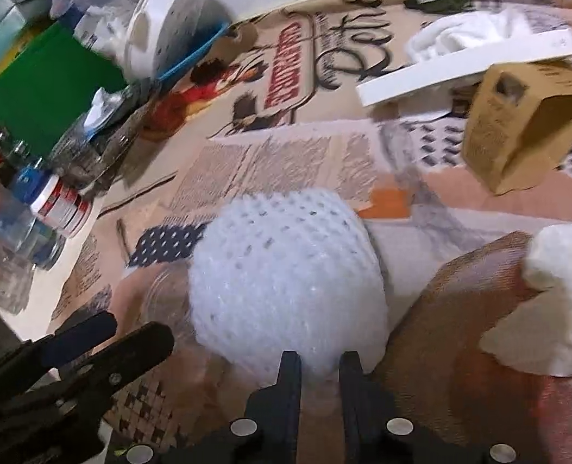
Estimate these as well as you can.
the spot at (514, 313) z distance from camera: 11.5 centimeters
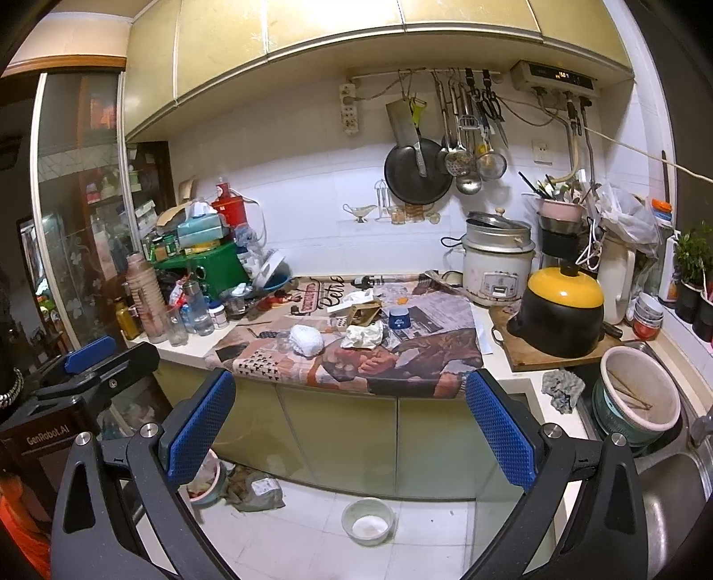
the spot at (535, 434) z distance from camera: 6.6 centimeters
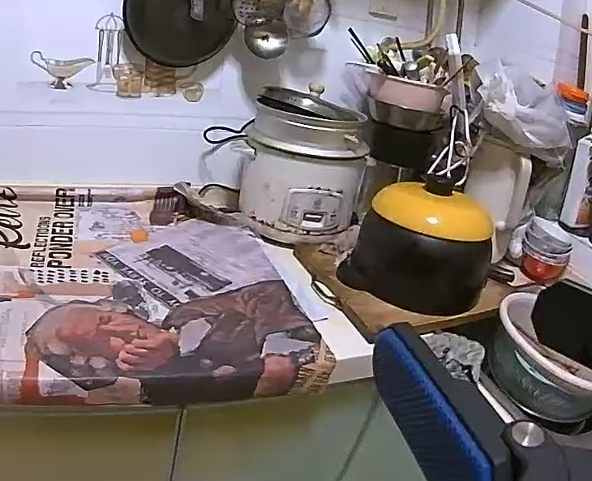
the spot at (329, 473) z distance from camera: 88.4 centimeters
